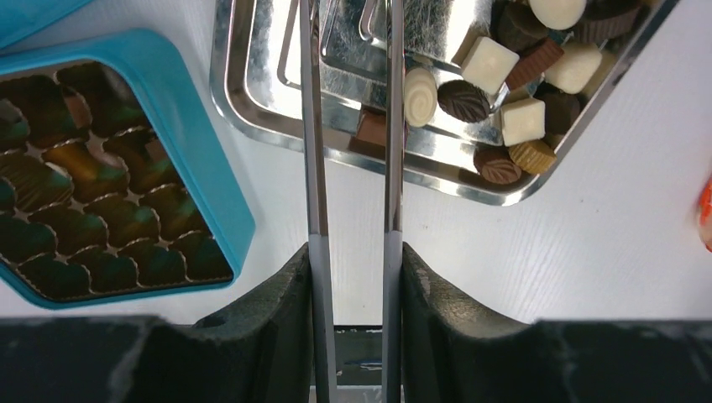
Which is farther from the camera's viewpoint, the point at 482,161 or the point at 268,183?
the point at 268,183

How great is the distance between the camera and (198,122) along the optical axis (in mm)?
249

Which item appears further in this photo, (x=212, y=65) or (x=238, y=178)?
(x=238, y=178)

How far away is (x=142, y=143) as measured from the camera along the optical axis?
0.251 meters

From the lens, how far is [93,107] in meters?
0.218

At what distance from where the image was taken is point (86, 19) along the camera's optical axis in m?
0.225

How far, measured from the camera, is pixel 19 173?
25.2 cm

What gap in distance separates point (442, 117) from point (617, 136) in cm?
13.7

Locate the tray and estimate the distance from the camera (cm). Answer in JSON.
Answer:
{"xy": [252, 117], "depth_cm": 25.7}

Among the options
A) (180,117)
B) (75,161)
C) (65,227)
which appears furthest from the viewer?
(65,227)

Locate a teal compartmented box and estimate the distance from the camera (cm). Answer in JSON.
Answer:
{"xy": [193, 168], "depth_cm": 23.2}

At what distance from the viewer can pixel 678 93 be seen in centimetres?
25.4

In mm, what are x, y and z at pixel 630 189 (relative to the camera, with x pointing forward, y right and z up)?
(301, 224, 11)

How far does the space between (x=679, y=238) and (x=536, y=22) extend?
10.43 inches

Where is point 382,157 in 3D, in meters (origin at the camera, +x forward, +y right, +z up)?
(0.272, 0.015, 0.034)

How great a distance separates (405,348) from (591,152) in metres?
0.248

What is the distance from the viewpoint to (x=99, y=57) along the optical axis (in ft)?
0.601

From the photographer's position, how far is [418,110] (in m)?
0.246

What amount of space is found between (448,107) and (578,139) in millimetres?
112
